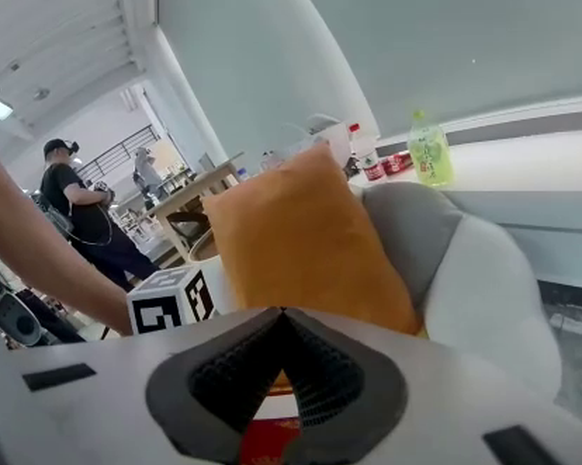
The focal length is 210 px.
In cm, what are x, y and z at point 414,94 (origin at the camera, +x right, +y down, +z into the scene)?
(40.2, -42.7, 53.8)

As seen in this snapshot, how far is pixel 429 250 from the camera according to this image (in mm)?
423

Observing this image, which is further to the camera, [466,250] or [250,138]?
[250,138]

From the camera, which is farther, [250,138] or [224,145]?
[224,145]

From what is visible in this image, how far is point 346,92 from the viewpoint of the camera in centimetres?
76.1

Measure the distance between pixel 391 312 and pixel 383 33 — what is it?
77.1 centimetres

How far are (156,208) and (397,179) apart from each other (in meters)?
1.23

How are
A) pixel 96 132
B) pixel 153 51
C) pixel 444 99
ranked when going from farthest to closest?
pixel 96 132 → pixel 153 51 → pixel 444 99

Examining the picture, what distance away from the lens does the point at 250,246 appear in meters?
0.46

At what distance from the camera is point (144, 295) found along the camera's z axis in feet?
0.60

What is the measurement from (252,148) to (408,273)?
163.5 cm

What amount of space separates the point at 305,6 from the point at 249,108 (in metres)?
0.88

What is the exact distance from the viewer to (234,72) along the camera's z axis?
1.17 metres

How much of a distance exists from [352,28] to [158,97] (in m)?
3.56

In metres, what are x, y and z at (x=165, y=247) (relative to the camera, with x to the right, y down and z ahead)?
(-1.946, 0.283, 3.025)

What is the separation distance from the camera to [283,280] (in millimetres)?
440

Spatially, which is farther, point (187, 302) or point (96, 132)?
point (96, 132)

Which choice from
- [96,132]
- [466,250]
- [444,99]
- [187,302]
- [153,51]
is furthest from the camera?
[96,132]

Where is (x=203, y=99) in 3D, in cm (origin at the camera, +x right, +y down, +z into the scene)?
(-89.4, -132.9, 177.8)

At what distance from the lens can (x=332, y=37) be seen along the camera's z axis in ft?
1.98

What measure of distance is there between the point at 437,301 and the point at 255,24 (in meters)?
1.34

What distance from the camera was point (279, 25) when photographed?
0.70 meters

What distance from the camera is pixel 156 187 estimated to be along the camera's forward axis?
3189 mm
